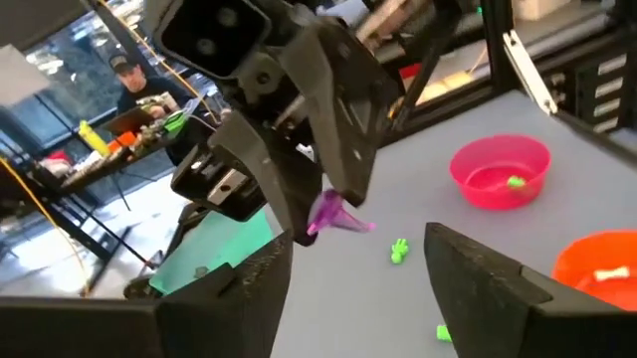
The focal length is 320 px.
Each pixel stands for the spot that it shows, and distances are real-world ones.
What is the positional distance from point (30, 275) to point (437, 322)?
4253 mm

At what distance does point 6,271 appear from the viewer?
11.637 feet

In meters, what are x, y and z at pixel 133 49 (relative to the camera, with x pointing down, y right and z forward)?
(-1.176, -1.656, 2.817)

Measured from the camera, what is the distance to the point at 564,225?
360 mm

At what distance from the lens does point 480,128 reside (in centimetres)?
55.6

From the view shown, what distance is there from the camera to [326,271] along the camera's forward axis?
461mm

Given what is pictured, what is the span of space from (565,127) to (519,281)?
0.53m

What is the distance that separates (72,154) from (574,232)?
4055 millimetres

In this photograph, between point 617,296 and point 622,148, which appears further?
point 622,148

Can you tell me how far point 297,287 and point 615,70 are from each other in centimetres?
68.0

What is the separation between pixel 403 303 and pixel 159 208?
11.158 ft

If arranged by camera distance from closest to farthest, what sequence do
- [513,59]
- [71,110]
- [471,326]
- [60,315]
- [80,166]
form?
[60,315], [471,326], [513,59], [80,166], [71,110]

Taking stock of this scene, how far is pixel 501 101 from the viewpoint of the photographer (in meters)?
0.59

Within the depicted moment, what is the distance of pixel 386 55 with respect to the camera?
171mm

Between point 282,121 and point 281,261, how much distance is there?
109mm

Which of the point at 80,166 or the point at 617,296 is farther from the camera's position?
the point at 80,166

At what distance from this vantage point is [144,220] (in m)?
3.21

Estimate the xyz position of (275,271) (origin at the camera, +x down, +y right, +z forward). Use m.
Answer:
(0.023, -0.012, 0.082)

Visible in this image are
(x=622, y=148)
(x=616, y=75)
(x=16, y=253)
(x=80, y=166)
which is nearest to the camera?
(x=622, y=148)

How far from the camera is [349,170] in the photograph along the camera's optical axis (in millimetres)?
117

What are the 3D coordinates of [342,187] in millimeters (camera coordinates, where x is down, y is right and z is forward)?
(2, 7, 112)

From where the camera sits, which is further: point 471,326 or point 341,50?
point 341,50

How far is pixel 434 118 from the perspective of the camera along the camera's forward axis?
62.2cm
